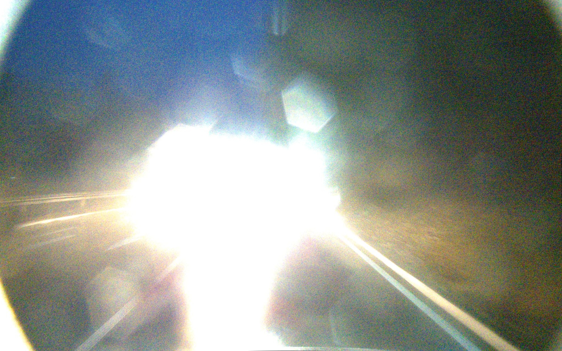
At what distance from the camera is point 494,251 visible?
7.69 meters

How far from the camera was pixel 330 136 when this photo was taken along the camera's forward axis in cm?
4346

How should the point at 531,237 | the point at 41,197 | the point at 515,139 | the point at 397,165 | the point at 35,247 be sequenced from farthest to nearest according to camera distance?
1. the point at 397,165
2. the point at 41,197
3. the point at 515,139
4. the point at 35,247
5. the point at 531,237

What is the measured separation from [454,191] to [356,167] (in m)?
11.7

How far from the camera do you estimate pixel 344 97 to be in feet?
109

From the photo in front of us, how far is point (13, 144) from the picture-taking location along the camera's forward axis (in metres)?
26.5

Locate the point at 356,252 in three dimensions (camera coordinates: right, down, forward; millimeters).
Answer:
(1483, 1605, 9903)

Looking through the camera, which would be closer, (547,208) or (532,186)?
(547,208)

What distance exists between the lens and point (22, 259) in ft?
31.3

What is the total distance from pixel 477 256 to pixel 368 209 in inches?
288

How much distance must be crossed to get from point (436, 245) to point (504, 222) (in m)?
1.45

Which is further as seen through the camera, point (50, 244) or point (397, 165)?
point (397, 165)

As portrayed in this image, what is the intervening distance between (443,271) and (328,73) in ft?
81.5

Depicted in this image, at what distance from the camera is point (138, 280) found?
697cm

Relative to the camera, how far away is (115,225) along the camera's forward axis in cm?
1546

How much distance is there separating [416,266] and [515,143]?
5.08 m

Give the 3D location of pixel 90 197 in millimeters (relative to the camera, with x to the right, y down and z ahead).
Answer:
(-7982, 980, 19273)

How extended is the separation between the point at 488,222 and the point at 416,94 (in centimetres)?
1107

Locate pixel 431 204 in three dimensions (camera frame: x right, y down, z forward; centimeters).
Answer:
(380, 79, 1236)

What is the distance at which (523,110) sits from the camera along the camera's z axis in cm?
1202

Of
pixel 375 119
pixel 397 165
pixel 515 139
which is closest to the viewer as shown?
pixel 515 139

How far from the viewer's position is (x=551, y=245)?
656cm

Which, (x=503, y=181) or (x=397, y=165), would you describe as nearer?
(x=503, y=181)
